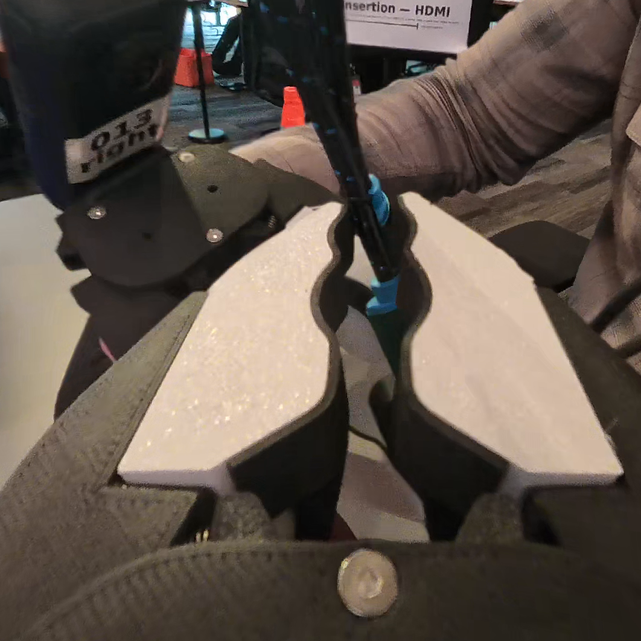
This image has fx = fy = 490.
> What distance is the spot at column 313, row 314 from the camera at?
Depth: 89mm.
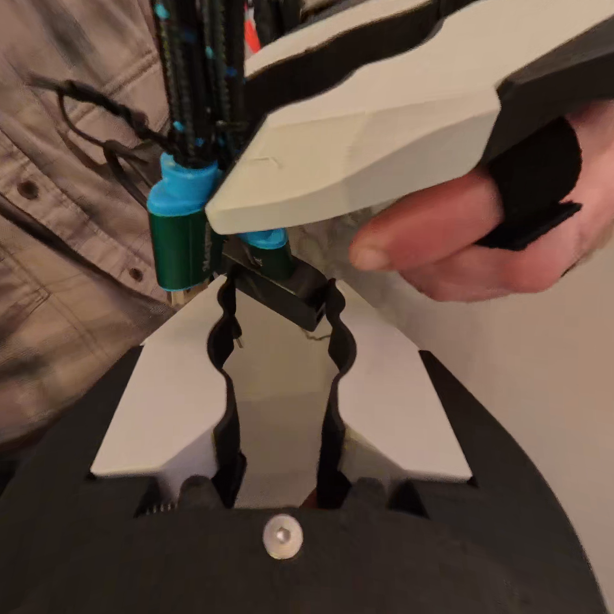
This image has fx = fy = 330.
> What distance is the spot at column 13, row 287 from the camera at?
Depth: 214mm.
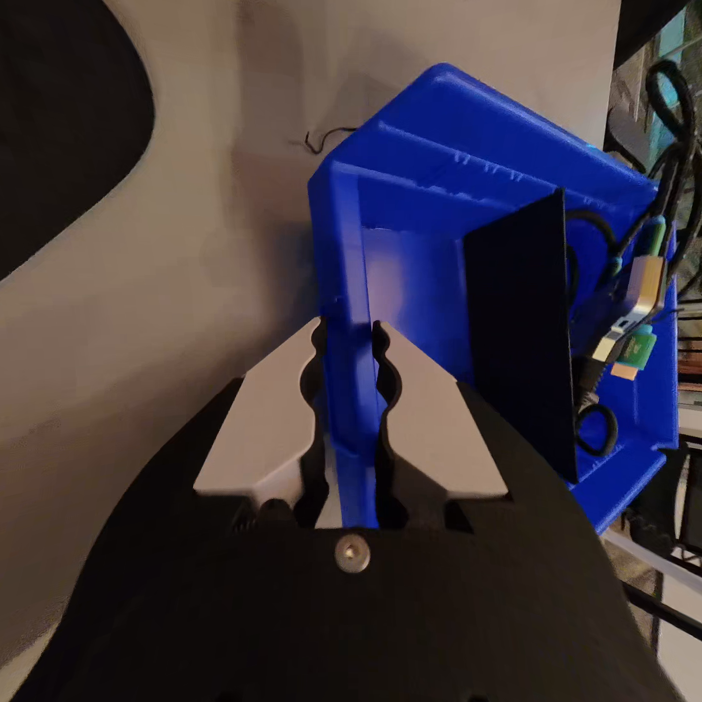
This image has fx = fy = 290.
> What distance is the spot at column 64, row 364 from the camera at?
Depth: 124mm.
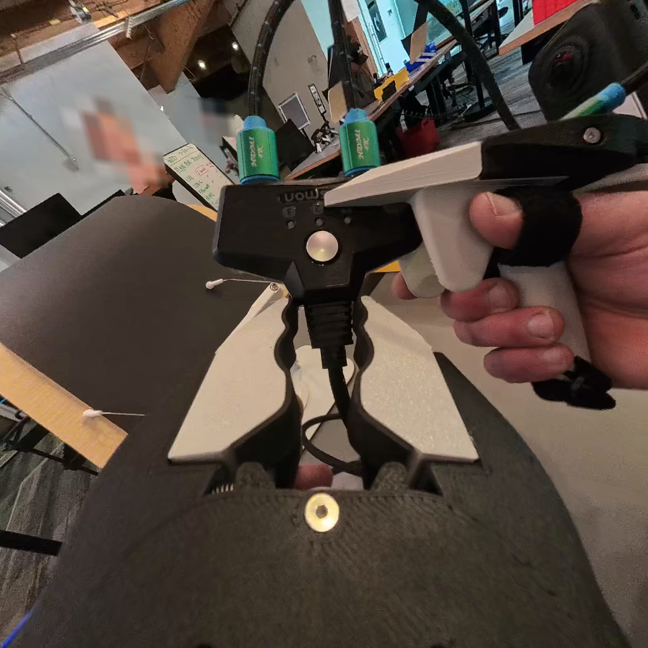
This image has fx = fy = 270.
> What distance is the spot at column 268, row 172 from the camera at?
Depth: 134mm.
